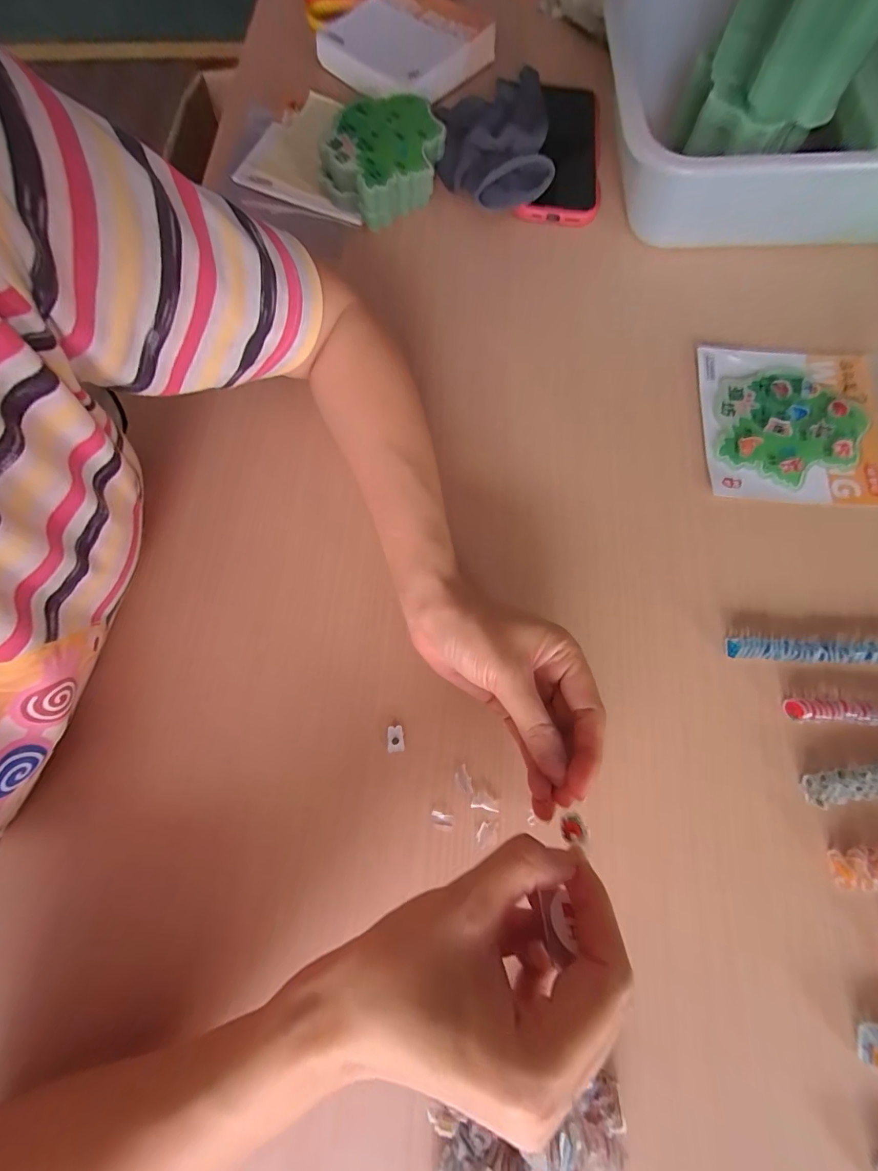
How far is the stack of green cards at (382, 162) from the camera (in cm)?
37.7
